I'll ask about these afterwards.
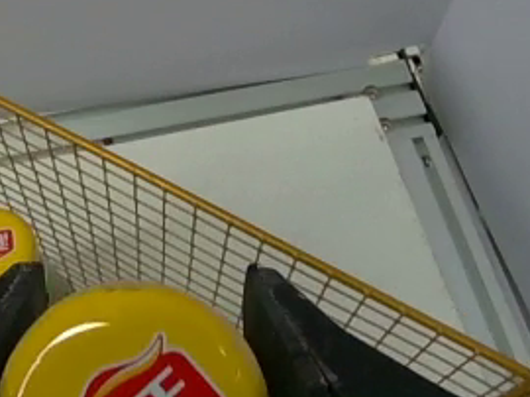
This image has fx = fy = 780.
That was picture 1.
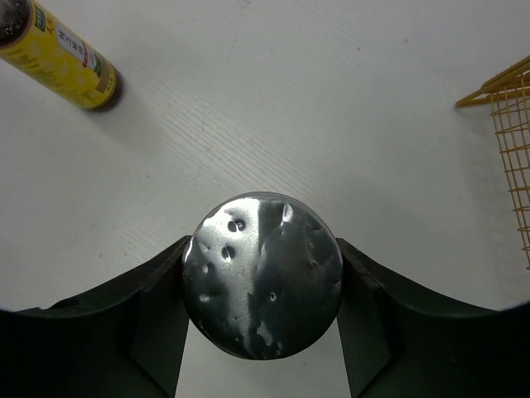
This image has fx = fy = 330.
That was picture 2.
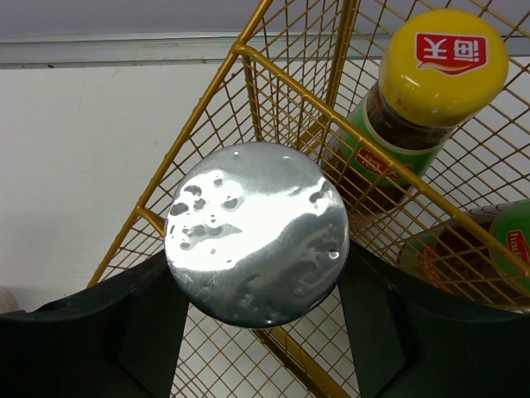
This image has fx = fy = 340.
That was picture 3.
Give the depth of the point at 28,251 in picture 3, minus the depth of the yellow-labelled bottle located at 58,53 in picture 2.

13.4 centimetres

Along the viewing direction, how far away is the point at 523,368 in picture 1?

Approx. 26.7 centimetres

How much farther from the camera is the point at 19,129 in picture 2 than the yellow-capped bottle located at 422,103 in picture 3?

17.2 centimetres

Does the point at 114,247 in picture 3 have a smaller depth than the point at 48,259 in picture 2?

Yes

